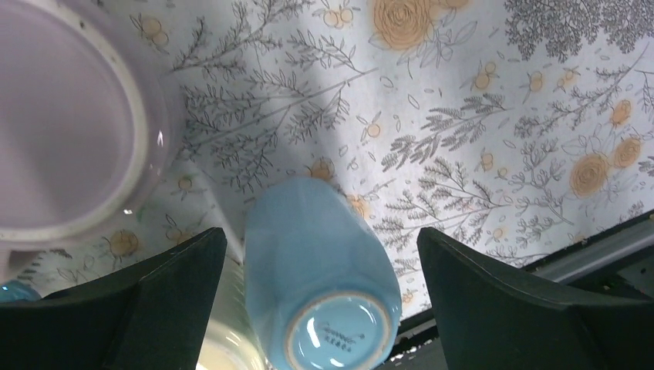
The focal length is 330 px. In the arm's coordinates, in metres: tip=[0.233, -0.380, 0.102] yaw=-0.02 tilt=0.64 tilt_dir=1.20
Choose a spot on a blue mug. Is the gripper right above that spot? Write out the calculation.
Blue mug: at (323, 298)
Going straight down, the gripper lands at: (303, 196)
Error right in the picture ≈ -0.006 m (measured parallel to the ground, though from here the point appears right of the landing spot)
Error up in the picture ≈ -0.021 m
Picture right, in the arm's axes = (cos(yaw), sin(yaw)) = (cos(-0.02), sin(-0.02)) = (1.000, -0.020)
Picture up, in the arm's axes = (-sin(yaw), cos(yaw)) = (0.020, 1.000)
Move = error right × picture right + error up × picture up = -0.006 × (1.000, -0.020) + (-0.021) × (0.020, 1.000) = (-0.006, -0.021) m
Target = tip + move = (0.233, -0.380) + (-0.006, -0.021) = (0.227, -0.401) m
Distance to move = √((-0.006)² + (-0.021)²) = 0.022 m
Lined up (within 0.02 m)? 0.022 ≥ 0.02, so no
